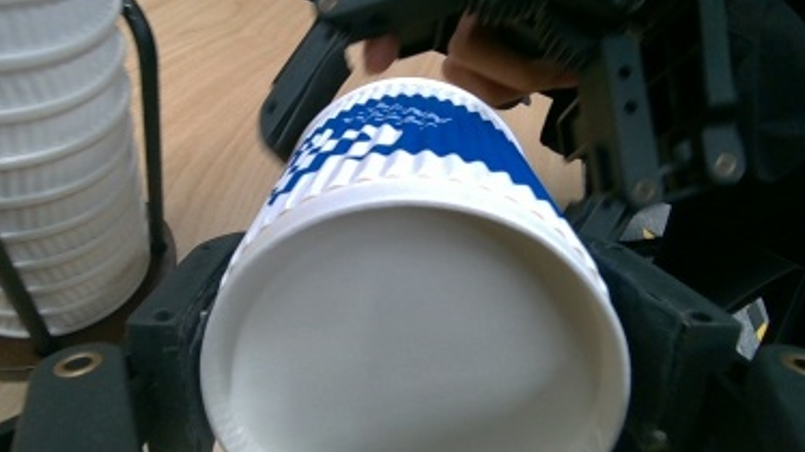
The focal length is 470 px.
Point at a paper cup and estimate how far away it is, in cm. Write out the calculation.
Pixel: (414, 358)
Opposite edges: (222, 287), (603, 287)
Size in the image = 603 − 222 = 381 px
Actual size ≈ 5.2 cm
Depth = focal length × actual size ÷ size in the image = 470 × 5.2 ÷ 381 = 6.4 cm
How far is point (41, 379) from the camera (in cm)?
6.2
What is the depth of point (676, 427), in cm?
7.0
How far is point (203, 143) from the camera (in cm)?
30.7
